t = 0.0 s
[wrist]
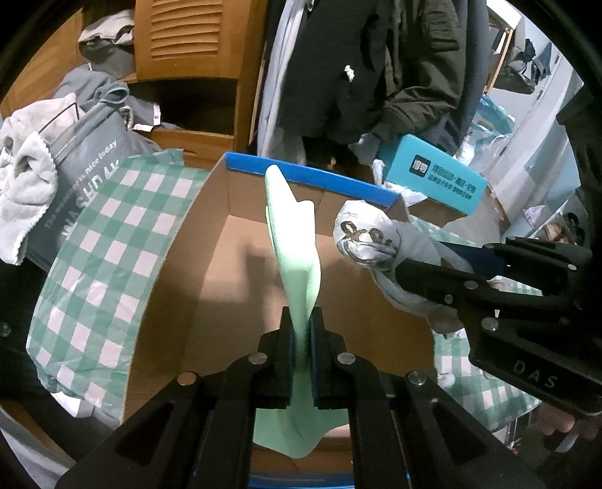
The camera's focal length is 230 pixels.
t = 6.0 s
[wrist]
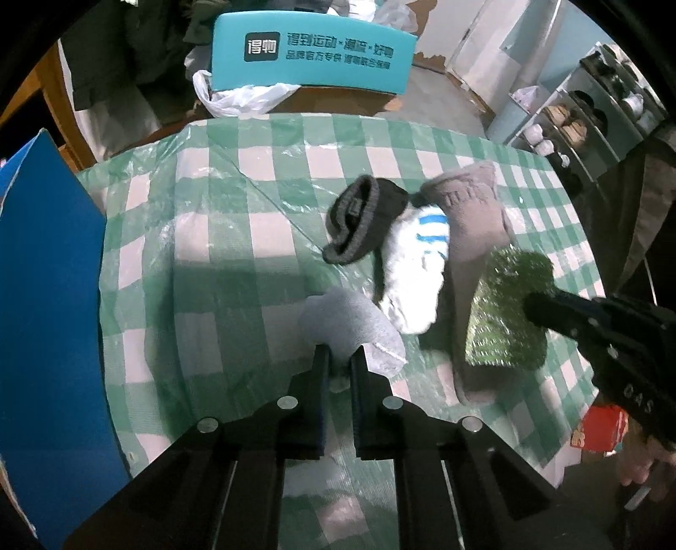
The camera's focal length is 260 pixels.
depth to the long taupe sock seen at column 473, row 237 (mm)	173
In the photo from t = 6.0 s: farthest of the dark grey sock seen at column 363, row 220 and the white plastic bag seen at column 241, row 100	white plastic bag
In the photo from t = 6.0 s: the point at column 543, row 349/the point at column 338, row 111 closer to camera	point at column 543, row 349
